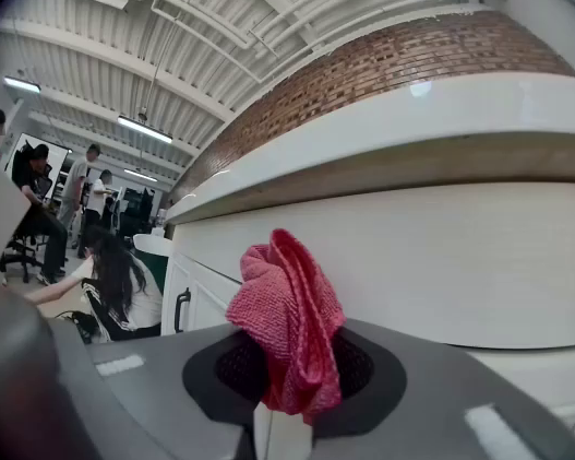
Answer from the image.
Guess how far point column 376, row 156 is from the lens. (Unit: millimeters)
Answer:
78 millimeters
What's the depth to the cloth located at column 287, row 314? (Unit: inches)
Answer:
2.7 inches
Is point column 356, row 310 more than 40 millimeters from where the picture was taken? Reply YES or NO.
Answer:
YES
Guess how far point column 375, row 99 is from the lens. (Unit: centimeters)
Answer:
7.8 centimeters
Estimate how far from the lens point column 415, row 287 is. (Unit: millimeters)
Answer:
76 millimeters
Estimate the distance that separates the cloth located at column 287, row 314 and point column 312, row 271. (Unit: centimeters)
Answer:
2.5 centimeters
